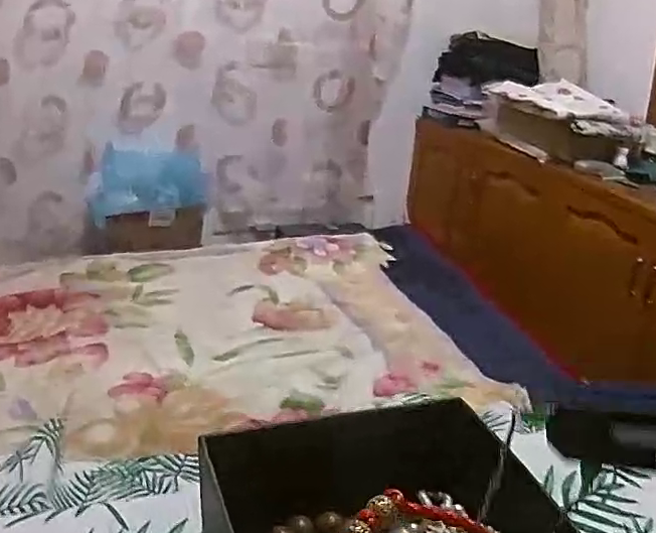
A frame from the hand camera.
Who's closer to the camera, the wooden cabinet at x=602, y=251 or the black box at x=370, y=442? It's the black box.
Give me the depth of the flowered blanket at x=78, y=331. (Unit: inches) The depth is 39.7 inches.
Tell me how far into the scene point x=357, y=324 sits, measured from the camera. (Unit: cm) Around 112.5 centimetres.
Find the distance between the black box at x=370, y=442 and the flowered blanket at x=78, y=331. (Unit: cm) They're about 86.4 centimetres apart.
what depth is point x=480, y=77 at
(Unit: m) 2.060 metres or so.
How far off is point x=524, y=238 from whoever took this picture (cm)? Roughly 181.8 centimetres.
